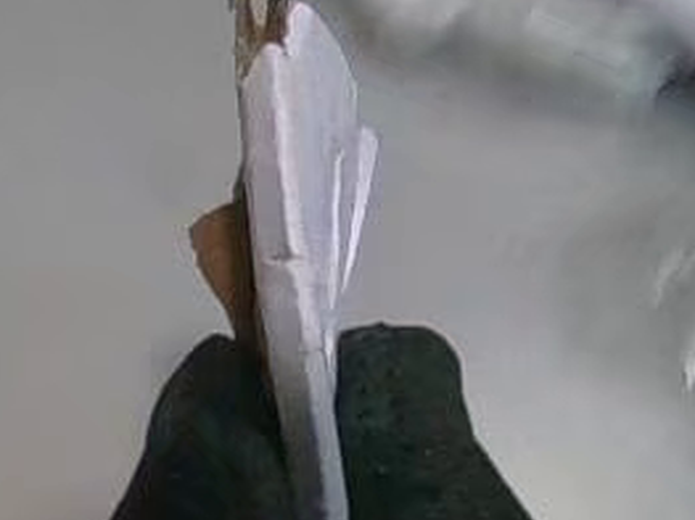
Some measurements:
If you measured from the camera, how much farther would the surface at (606, 162) be than the surface at (281, 80)?
[A] 0.133 m
[B] 0.352 m
[C] 0.082 m
[D] 0.217 m
D
I'm wondering how far the surface at (321, 436) is from the surface at (635, 51).
[A] 0.268 m
[B] 0.429 m
A
Of the surface at (498, 6) and the surface at (321, 436), which sits deeper in the scene?
[A] the surface at (321, 436)
[B] the surface at (498, 6)
B
So how far away from us is the surface at (294, 320) in this picture?
[A] 0.173 m
[B] 0.079 m
B
Looking at this photo, what's the depth of the surface at (558, 91)?
[A] 0.210 m
[B] 0.326 m
B
What depth would a depth sensor at the camera report for the surface at (635, 51)?
[A] 0.057 m
[B] 0.319 m
[C] 0.101 m
[D] 0.179 m
B
